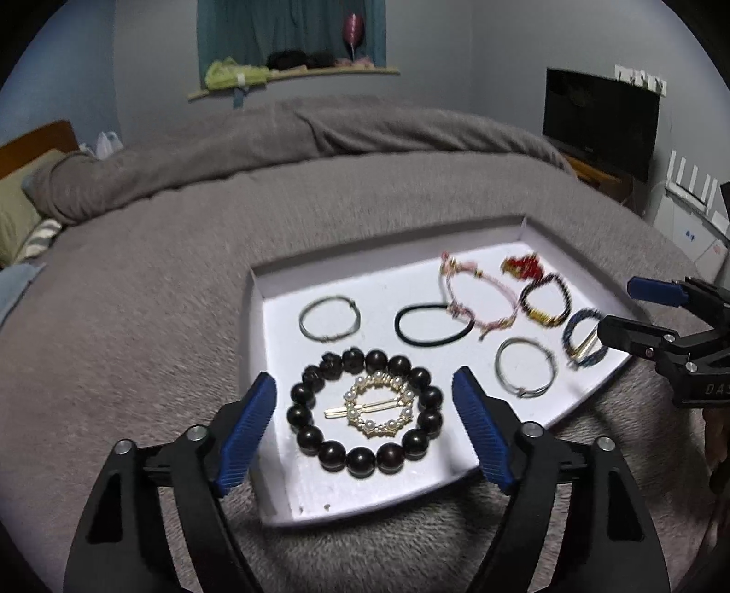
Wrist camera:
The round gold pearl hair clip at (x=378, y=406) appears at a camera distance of 16 centimetres.
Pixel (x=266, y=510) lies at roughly 8 centimetres from the camera.
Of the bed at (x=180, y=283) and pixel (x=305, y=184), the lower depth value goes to the bed at (x=180, y=283).
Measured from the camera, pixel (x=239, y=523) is 10 centimetres away.
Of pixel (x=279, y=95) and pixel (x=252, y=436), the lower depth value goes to pixel (x=252, y=436).
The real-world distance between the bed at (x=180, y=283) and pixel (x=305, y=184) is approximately 29 centimetres.
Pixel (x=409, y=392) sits 16 centimetres from the camera.
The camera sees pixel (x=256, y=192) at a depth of 47 centimetres.
